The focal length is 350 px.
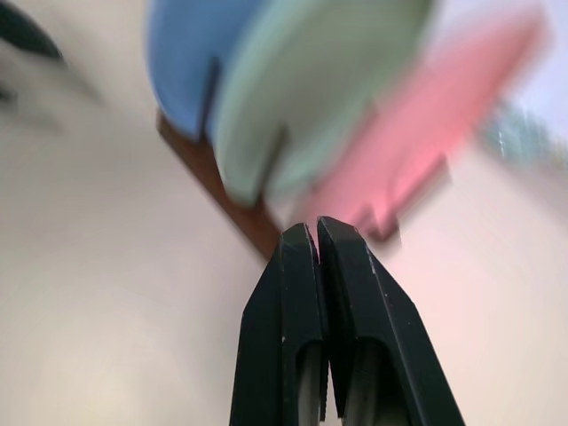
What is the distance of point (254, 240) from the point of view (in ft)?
0.894

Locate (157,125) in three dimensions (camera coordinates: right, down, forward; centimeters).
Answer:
(-11.2, -8.0, 32.2)

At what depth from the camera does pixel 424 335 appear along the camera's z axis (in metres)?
0.061

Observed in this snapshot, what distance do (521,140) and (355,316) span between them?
23.95 inches

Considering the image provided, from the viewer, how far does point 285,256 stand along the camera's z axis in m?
0.073

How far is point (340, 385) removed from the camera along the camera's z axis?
2.60 inches

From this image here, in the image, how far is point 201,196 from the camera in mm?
292

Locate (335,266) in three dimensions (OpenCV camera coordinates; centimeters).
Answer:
(1.1, 1.1, 7.1)

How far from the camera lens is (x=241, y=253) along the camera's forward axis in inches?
10.70

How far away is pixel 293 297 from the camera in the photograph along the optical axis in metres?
0.064

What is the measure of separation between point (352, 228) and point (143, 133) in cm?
27.8

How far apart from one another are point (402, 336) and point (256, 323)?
0.083 ft

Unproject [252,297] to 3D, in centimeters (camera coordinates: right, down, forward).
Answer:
(-0.5, 1.6, 6.7)

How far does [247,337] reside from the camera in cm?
6.1

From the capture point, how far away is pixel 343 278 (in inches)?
2.64

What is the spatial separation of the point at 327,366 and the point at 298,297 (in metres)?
0.013
